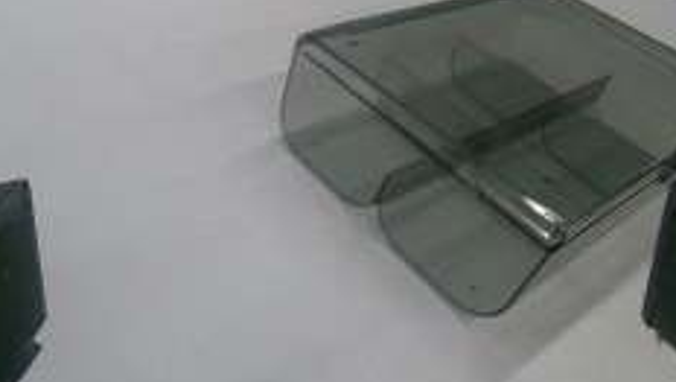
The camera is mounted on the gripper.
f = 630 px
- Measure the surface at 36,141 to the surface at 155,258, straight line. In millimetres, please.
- 73 millimetres
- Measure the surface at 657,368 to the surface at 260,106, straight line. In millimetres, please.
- 189 millimetres
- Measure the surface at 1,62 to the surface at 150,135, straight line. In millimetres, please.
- 77 millimetres
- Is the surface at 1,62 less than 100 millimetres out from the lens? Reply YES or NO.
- NO
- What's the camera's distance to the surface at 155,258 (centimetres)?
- 21.0 centimetres
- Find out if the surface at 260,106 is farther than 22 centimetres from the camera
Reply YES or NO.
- YES
